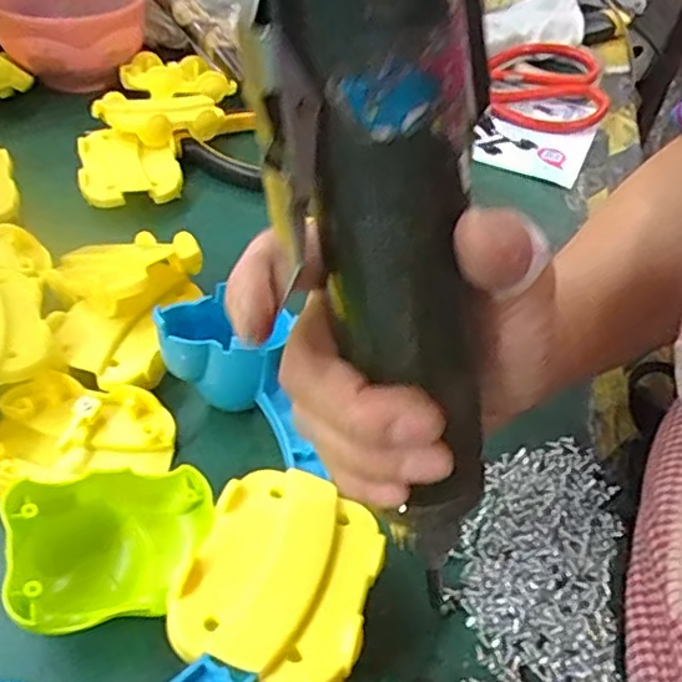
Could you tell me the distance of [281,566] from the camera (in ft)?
0.802

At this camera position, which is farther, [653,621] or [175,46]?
[175,46]

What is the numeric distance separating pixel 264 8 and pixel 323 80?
0.019m

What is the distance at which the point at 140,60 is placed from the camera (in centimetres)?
53.5

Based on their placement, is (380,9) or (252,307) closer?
(380,9)

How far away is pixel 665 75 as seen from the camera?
1083mm

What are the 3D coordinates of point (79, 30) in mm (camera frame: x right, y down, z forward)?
(-182, -216, 478)

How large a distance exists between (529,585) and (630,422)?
11.7 centimetres

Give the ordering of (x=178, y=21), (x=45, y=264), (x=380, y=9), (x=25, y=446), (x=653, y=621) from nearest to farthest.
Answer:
(x=380, y=9) < (x=653, y=621) < (x=25, y=446) < (x=45, y=264) < (x=178, y=21)

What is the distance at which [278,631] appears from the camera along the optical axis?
0.224 m

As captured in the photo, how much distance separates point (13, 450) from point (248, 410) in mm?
107

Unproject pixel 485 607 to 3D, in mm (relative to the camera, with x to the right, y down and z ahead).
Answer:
(59, 109, 289)

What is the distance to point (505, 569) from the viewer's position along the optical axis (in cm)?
30.0

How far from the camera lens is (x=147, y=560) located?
11.00 inches

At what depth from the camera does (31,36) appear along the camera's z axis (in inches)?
18.65

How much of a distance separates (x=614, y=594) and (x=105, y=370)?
9.58 inches

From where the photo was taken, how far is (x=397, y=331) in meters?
0.184

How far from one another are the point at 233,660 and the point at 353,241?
0.135m

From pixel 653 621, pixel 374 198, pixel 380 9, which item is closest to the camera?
pixel 380 9

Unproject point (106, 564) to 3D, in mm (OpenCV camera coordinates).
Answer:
(-95, 90, 282)

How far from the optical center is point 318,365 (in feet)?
0.647

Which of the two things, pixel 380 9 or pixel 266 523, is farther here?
pixel 266 523

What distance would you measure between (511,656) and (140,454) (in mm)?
180
